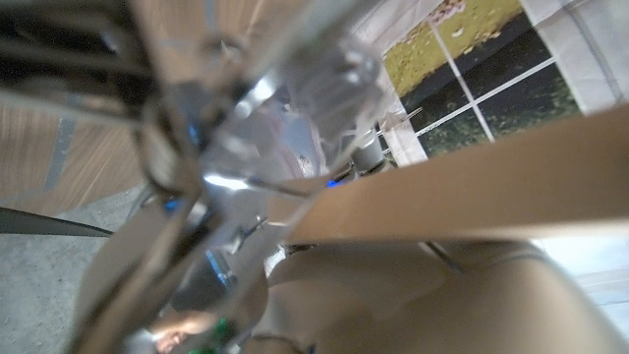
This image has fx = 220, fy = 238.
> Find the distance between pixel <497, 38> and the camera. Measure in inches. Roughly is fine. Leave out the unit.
10
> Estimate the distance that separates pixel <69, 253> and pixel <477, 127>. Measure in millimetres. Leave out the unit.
970
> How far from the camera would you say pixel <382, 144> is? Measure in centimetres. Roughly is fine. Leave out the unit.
36
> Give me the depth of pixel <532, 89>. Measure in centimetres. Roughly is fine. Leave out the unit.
25
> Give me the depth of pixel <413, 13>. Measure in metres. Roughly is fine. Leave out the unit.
0.31
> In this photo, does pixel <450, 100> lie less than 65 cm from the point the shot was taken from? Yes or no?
yes
